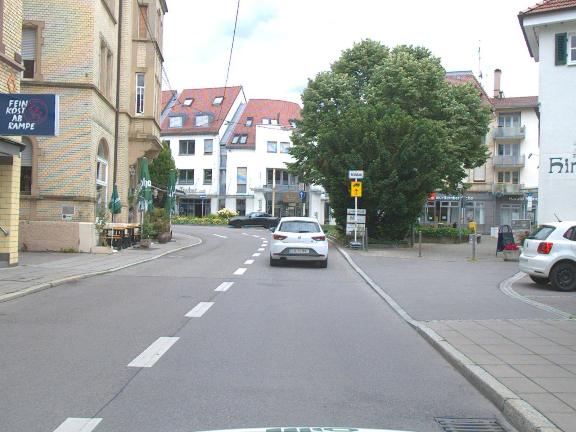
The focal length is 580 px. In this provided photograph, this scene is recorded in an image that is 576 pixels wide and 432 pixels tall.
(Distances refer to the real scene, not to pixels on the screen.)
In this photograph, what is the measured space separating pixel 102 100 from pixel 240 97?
49.9 metres

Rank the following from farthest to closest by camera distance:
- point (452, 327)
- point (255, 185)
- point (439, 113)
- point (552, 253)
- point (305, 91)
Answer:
point (255, 185)
point (305, 91)
point (439, 113)
point (552, 253)
point (452, 327)

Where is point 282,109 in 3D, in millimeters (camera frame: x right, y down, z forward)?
(-663, -12301, 70208)

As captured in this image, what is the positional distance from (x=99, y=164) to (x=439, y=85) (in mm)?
24494

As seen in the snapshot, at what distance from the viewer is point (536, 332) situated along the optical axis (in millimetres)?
7659

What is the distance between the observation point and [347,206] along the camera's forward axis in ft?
86.2

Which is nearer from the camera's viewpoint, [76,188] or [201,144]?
[76,188]

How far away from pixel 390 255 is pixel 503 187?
123 ft

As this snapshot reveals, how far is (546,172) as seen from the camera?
19.9 metres

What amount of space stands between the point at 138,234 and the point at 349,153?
10181 millimetres

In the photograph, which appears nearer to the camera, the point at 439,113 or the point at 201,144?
the point at 439,113

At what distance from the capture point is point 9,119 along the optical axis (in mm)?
13101

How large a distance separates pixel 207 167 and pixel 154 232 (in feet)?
125

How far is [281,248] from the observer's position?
16.6 metres

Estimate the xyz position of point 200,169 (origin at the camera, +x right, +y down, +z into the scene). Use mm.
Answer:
(-9939, -5017, 66077)

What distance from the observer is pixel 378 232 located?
28.7 m

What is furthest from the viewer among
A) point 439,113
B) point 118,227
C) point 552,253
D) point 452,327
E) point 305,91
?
point 305,91

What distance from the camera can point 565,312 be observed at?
9.56m

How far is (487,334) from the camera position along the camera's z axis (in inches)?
297

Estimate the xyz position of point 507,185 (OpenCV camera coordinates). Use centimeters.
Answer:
(2057, -273, 5476)

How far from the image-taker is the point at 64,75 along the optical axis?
20.2 meters

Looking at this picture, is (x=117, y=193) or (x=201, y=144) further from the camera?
(x=201, y=144)

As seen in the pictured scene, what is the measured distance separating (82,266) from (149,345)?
32.3 ft
